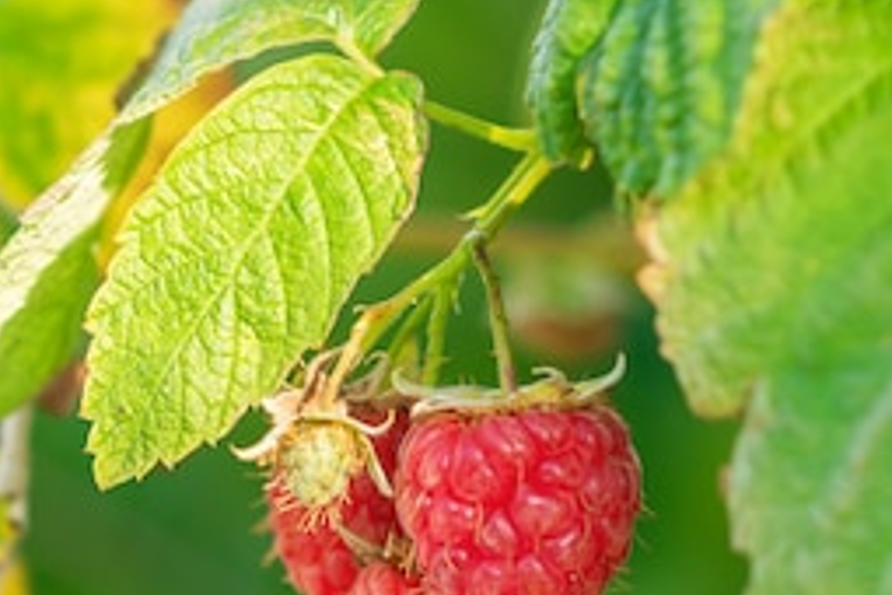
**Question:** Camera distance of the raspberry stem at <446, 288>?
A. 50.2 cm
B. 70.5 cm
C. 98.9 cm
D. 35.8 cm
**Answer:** D.

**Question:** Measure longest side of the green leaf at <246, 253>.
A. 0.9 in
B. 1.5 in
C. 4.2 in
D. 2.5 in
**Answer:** B.

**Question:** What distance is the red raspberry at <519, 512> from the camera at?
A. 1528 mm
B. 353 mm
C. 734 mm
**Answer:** B.

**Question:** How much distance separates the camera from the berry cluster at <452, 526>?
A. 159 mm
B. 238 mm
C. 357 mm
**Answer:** C.

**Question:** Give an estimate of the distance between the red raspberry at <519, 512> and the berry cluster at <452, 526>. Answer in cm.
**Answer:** 0.6 cm.

